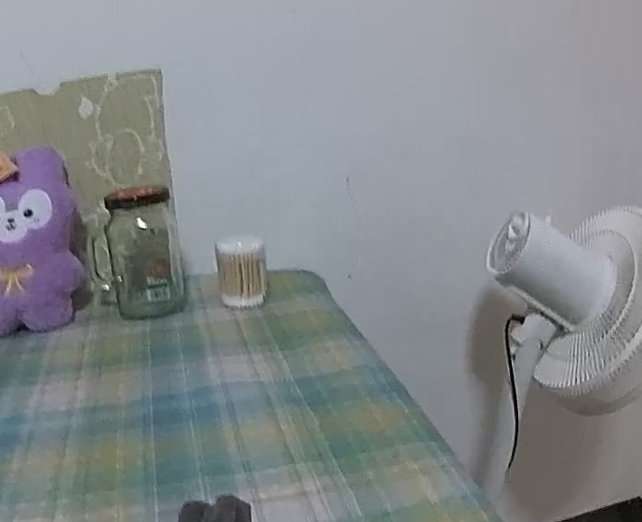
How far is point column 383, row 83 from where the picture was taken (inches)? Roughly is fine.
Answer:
29
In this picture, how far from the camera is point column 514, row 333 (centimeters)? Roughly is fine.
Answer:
71
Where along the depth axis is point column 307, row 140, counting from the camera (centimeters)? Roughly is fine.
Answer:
73
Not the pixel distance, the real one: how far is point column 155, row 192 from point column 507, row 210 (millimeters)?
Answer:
510
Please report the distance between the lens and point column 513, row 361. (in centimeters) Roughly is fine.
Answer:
72
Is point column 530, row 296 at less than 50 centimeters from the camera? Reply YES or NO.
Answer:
NO.
